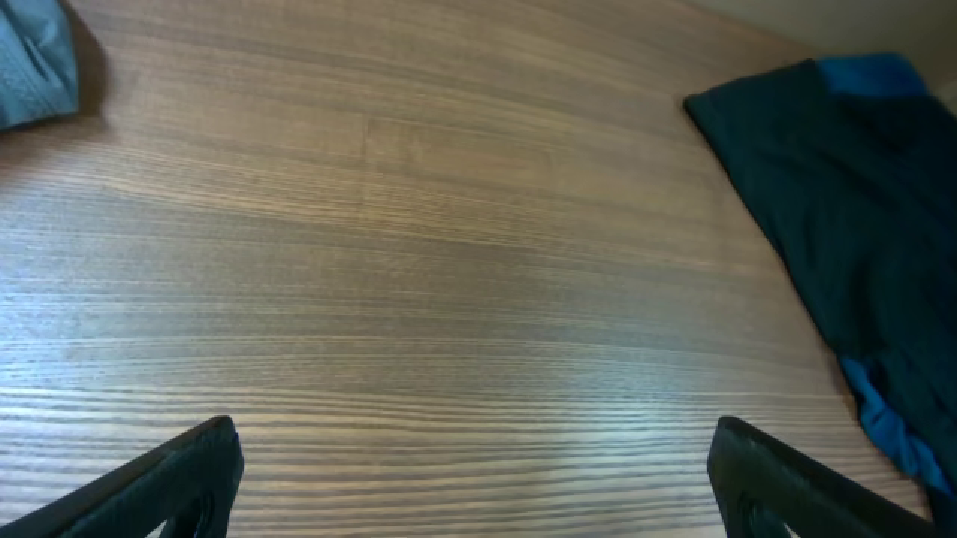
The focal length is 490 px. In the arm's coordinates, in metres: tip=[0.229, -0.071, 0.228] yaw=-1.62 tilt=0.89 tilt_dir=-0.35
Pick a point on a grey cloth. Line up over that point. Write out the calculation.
Grey cloth: pixel (38, 60)
Spot straight below the gripper: (342, 454)
Gap right in the image ≈ -0.202 m
Gap up in the image ≈ 0.210 m
Image right, in the arm's axes = (cos(yaw), sin(yaw)) = (cos(-1.62), sin(-1.62)) = (-0.049, -0.999)
Image up, in the arm's axes = (-sin(yaw), cos(yaw)) = (0.999, -0.049)
Move = gap right × image right + gap up × image up = -0.202 × (-0.049, -0.999) + 0.210 × (0.999, -0.049) = (0.220, 0.192) m
Goal = tip + move = (0.229, -0.071) + (0.220, 0.192) = (0.449, 0.121) m
Distance to move = √(0.220² + 0.192²) = 0.292 m
Lined up before moving (within 0.02 m)? 0.292 ≥ 0.02, so no
